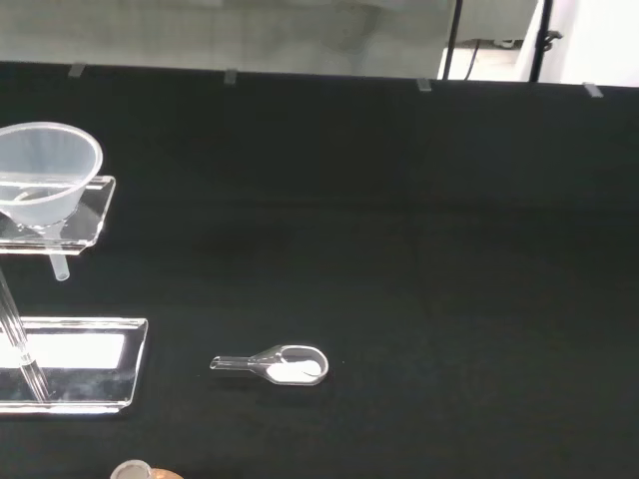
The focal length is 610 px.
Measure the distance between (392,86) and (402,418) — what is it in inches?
23.54

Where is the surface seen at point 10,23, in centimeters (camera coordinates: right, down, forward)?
(-68.2, -47.6, 134.4)

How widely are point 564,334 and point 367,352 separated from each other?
0.674 ft

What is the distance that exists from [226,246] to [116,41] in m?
0.905

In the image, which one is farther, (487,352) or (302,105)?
(302,105)

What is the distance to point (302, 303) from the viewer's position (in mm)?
624

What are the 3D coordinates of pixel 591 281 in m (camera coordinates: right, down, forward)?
(0.298, 0.046, 0.683)

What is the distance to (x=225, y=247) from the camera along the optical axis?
677 mm

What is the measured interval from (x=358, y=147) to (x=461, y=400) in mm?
406

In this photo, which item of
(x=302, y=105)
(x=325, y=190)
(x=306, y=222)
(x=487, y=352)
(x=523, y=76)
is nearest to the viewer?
(x=487, y=352)

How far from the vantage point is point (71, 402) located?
0.523m

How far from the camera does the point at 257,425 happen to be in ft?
1.709

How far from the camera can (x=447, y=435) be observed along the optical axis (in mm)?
529

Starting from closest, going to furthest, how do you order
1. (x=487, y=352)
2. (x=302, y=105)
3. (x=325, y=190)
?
1. (x=487, y=352)
2. (x=325, y=190)
3. (x=302, y=105)

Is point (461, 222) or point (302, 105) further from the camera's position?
point (302, 105)

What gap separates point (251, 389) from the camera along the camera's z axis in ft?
1.791

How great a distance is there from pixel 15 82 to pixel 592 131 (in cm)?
85.4

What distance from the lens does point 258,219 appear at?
716mm

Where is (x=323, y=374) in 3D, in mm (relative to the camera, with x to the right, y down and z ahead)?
(1, 122, 555)

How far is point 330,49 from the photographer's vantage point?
1.398m

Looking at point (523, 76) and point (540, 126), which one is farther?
point (523, 76)

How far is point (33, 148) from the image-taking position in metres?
0.442

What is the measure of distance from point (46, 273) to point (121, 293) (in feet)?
0.271
